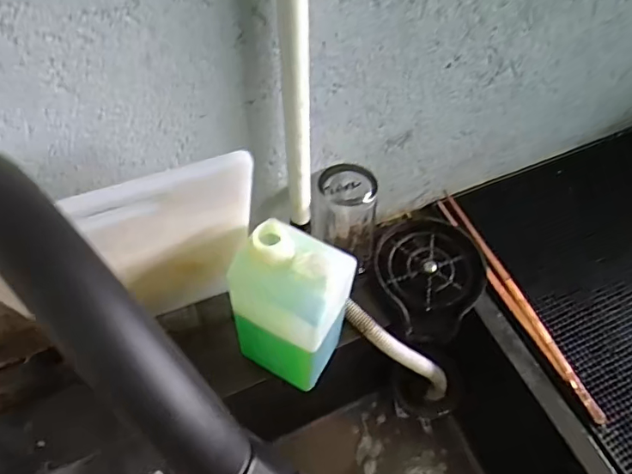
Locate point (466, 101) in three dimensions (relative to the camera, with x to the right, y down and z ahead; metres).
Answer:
(0.160, -0.143, 0.542)

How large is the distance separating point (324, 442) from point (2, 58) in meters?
0.612

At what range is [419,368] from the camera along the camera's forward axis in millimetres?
575

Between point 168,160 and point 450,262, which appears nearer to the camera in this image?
point 168,160

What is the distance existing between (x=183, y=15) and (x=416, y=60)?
0.218m

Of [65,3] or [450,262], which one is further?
[450,262]

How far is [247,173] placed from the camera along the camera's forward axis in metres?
0.345

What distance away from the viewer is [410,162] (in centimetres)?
58.5

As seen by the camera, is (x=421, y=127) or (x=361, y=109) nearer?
(x=361, y=109)

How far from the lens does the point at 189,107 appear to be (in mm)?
384

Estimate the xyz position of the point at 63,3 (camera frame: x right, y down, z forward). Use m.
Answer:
(-0.141, -0.131, 0.286)

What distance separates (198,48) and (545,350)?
18.31 inches

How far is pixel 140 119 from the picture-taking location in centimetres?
37.2

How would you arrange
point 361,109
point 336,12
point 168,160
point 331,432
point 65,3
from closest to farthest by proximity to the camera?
point 65,3 → point 336,12 → point 168,160 → point 361,109 → point 331,432

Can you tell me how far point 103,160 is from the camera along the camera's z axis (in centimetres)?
38.6

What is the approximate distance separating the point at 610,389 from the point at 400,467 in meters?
0.291

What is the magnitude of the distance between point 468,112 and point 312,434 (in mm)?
482

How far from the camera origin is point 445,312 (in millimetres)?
564

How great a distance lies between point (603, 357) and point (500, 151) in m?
0.268

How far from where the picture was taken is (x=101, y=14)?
30.0cm

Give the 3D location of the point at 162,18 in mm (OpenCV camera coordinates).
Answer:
(-96, -137, 320)

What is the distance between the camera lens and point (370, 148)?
530 mm

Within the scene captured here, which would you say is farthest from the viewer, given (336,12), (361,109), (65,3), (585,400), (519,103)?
(519,103)
